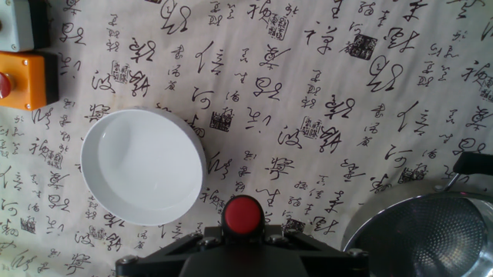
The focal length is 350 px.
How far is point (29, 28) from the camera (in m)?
0.495
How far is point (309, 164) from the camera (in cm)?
54.7
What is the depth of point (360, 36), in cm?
47.8
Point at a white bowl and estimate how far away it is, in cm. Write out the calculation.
Position in the image: (142, 157)
Edges: (143, 109), (143, 225)
Span in pixels = 225 - 109 = 116 px
Actual span ≈ 18.2 cm
Depth = focal length · actual span / span in pixels = 350 · 18.2 / 116 = 54.9 cm
